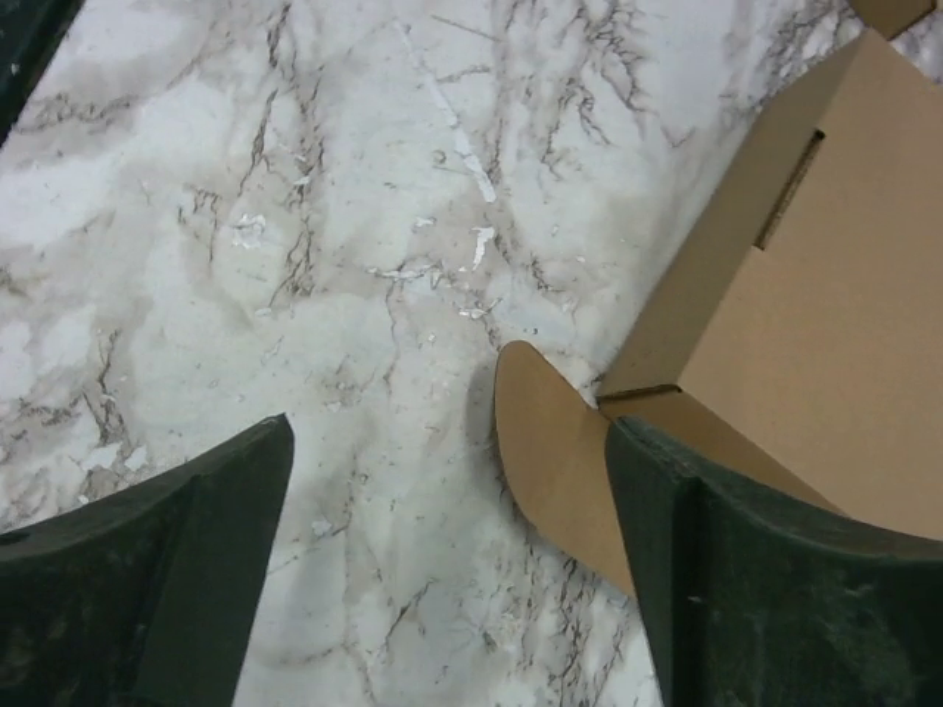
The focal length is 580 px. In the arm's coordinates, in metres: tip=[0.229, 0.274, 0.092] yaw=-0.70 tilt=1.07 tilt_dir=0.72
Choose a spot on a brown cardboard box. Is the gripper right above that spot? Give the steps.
Brown cardboard box: at (784, 346)
Where the gripper would land: (401, 438)
Offset right in the picture ≈ 0.121 m
Offset up in the picture ≈ 0.029 m
Picture right, in the arm's axes = (cos(yaw), sin(yaw)) = (cos(-0.70), sin(-0.70)) = (0.765, -0.644)
Picture up, in the arm's axes = (-sin(yaw), cos(yaw)) = (0.644, 0.765)
Move = offset right × picture right + offset up × picture up = 0.121 × (0.765, -0.644) + 0.029 × (0.644, 0.765) = (0.111, -0.056) m
Goal = tip + move = (0.229, 0.274) + (0.111, -0.056) = (0.340, 0.218) m
Length of the move = √(0.111² + (-0.056)²) = 0.124 m
Lined up (within 0.02 m)? 0.124 ≥ 0.02, so no
